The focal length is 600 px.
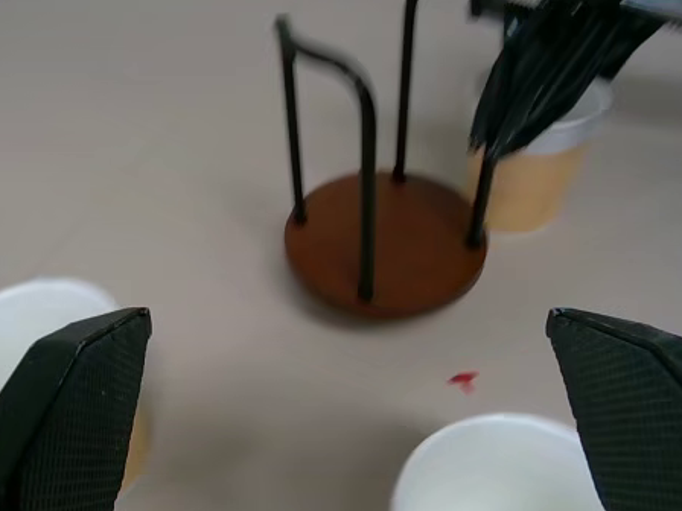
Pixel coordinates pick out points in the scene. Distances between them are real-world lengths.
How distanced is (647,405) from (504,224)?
0.304 m

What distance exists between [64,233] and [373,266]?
0.724 ft

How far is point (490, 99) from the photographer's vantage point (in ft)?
0.850

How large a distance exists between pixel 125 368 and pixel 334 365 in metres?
0.227

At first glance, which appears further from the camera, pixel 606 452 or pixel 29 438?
pixel 606 452

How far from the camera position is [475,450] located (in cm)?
20.1

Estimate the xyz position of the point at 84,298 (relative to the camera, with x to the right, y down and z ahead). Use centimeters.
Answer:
(-10.3, 1.7, 23.2)

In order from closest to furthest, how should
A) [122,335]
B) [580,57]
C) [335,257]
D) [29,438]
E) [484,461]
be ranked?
[29,438], [122,335], [484,461], [580,57], [335,257]

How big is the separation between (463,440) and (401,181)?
19.8 centimetres

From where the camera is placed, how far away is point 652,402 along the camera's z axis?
0.078m

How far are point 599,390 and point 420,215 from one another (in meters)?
0.255

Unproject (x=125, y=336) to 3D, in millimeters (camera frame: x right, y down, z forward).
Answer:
(-33, 12, 88)

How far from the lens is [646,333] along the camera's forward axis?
8.4 cm

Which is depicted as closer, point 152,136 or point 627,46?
point 627,46

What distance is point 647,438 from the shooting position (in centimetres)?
7.9

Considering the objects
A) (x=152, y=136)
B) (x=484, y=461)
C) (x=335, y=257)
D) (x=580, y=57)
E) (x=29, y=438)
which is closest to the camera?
(x=29, y=438)

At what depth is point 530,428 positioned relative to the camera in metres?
0.193

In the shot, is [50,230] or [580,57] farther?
[50,230]

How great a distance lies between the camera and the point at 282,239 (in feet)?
1.232

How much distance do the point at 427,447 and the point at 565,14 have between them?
0.620 feet

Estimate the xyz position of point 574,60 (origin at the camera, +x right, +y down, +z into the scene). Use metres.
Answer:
(0.094, -0.079, 0.255)

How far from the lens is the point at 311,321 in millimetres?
330

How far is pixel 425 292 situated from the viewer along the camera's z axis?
0.300 metres
